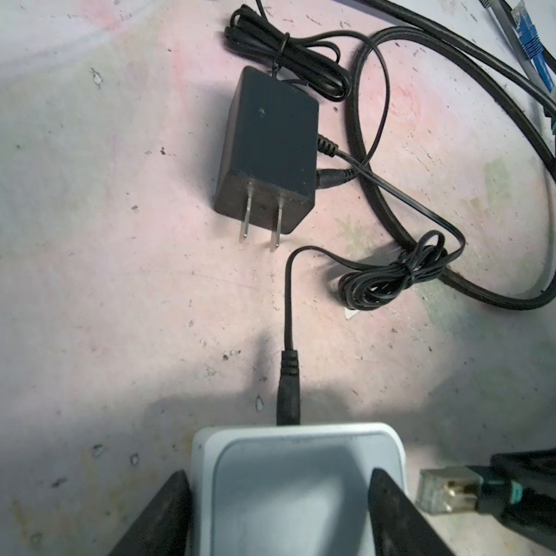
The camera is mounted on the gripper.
If we moved the teal-booted connector at 527,35 instead of the camera, which way sideways would it need to go to be horizontally centred in the photo?
Left
Measured from the camera, is the black power adapter at 265,192 closer or farther than the teal-booted connector at 527,35?
Closer
Avoiding the black power adapter at 265,192: gripper up or down in frame?
Down
In the picture, would the black power adapter at 265,192 be moved right or left to get to the teal-booted connector at 527,35?
Right
Considering only down and up in the image, which one brings the gripper closer to the teal-booted connector at 527,35?
Up
